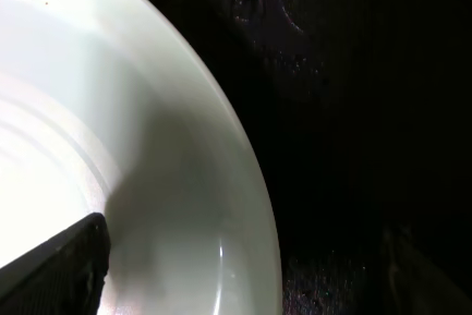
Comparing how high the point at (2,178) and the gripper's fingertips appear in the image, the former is higher.
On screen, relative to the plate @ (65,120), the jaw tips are lower.
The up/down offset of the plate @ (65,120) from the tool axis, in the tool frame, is 1.2 inches up.
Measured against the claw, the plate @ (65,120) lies left.
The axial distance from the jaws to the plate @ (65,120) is 0.7 inches.
